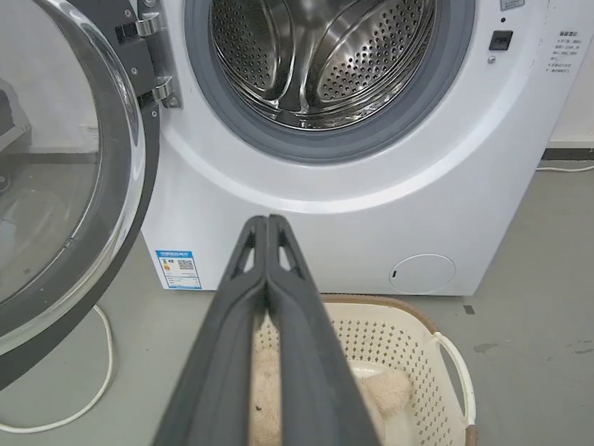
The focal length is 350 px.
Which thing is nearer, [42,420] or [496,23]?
[496,23]

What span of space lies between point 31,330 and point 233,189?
1.046ft

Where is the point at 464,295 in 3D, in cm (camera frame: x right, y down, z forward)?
(31.5, 13.7, 67.8)

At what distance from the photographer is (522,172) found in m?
0.491

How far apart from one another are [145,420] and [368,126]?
0.556 m

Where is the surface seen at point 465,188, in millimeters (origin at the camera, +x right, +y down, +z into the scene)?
(242, -50, 511)

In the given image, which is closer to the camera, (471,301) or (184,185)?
(184,185)

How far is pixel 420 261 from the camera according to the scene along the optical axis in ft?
2.017

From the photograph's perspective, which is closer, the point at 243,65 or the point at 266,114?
the point at 266,114

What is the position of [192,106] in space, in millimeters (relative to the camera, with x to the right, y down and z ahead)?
(-143, -158, 456)

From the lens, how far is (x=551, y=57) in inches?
15.42

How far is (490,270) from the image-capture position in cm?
76.4

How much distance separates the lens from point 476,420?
0.544 metres

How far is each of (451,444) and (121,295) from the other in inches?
24.66

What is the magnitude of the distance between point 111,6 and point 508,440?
2.465 feet

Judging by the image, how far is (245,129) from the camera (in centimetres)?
47.8

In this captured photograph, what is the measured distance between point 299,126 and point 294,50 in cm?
33.3

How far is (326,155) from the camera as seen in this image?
50.3 cm

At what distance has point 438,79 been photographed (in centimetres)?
42.9

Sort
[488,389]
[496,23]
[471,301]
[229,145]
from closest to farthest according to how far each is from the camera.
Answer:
[496,23] → [229,145] → [488,389] → [471,301]

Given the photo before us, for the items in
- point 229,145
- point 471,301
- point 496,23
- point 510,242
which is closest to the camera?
point 496,23

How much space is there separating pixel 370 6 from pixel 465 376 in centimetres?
66.9

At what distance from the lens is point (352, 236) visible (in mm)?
578
